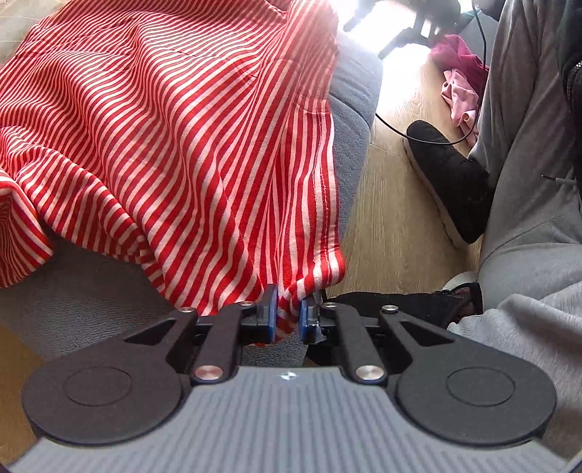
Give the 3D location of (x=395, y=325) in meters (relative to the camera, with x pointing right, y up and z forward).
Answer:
(0.035, -0.032, 0.082)

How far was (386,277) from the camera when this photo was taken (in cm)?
37.2

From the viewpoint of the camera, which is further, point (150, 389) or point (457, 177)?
point (457, 177)

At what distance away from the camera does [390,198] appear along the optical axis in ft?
1.40

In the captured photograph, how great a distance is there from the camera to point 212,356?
6.6 cm

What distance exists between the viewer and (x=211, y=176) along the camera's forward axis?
0.17 meters

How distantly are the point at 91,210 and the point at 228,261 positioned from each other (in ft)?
0.35

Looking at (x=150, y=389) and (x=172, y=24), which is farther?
(x=172, y=24)

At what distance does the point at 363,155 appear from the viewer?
29.9cm

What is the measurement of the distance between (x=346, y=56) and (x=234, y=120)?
266 millimetres

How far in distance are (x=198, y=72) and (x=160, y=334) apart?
21.3 cm

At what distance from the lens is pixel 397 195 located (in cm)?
43.5

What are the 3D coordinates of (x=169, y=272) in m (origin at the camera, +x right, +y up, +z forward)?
(-0.079, -0.028, 0.163)

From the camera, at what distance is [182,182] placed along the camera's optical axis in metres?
0.18

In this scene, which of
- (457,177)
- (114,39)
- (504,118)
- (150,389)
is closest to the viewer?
(150,389)

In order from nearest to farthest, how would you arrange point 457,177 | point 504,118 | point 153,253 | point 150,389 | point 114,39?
point 150,389
point 153,253
point 114,39
point 504,118
point 457,177

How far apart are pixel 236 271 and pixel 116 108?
6.93 inches

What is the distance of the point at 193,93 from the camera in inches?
7.40

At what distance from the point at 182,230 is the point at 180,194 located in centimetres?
2.6

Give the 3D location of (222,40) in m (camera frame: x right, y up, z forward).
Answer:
(-0.073, 0.200, 0.229)

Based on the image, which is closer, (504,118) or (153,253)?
(153,253)

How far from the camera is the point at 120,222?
158 millimetres

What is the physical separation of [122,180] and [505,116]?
464 mm
